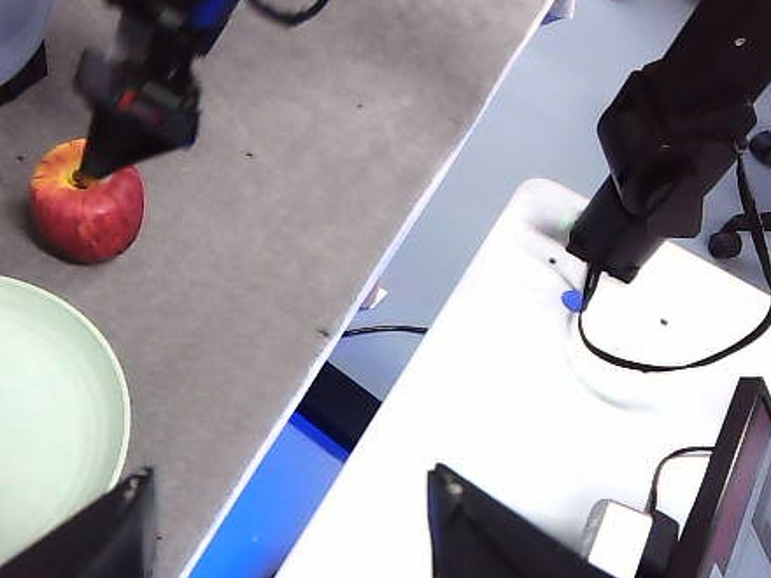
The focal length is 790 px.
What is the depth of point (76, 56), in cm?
61.6
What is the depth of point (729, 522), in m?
0.376
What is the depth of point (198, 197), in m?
0.572
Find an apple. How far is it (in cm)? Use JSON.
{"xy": [88, 221], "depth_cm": 48.8}
